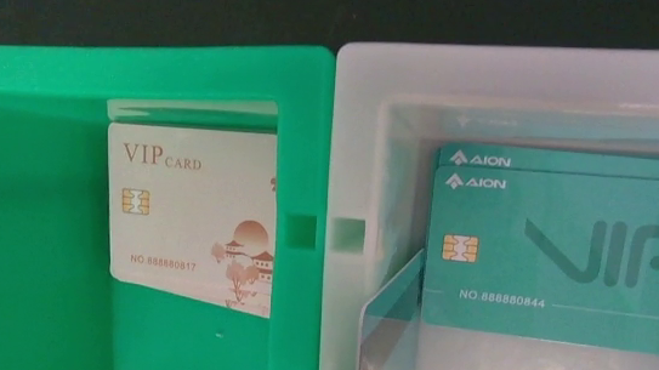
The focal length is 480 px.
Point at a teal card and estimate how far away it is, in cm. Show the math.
Pixel: (608, 261)
Edge pixels: (570, 342), (584, 174)
Size in the image = √((584 − 570)² + (342 − 174)²) = 169 px
True size ≈ 5.4 cm
Distance from the camera = focal length × true size ÷ size in the image = 480 × 5.4 ÷ 169 = 15.3 cm
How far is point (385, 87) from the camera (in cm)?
9.2
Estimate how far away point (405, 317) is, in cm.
14.9
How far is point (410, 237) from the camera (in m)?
0.154
